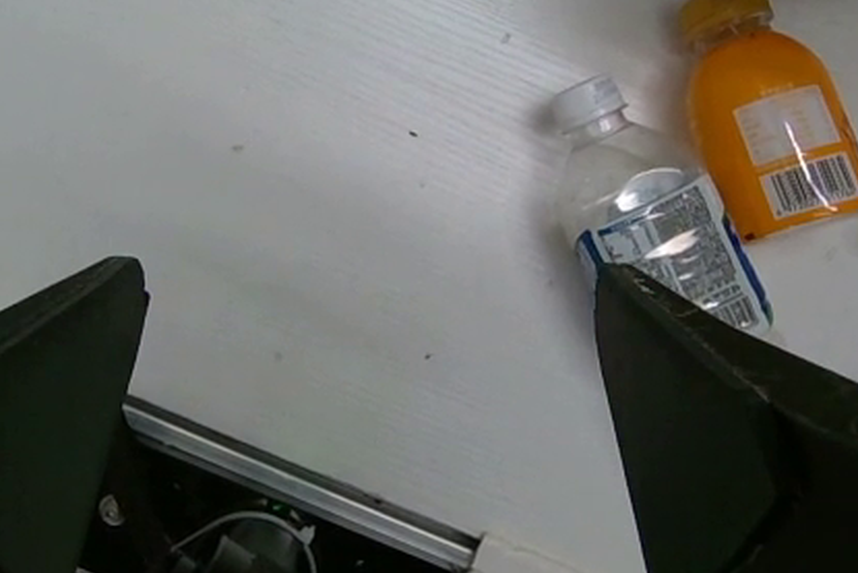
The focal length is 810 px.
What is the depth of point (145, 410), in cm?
40.3
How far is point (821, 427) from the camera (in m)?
0.074
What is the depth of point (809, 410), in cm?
8.0
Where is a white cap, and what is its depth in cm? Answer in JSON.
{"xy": [596, 98], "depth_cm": 35.9}
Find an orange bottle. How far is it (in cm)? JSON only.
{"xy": [774, 137], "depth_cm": 34.0}
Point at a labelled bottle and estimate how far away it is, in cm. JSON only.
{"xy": [637, 201], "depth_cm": 34.3}
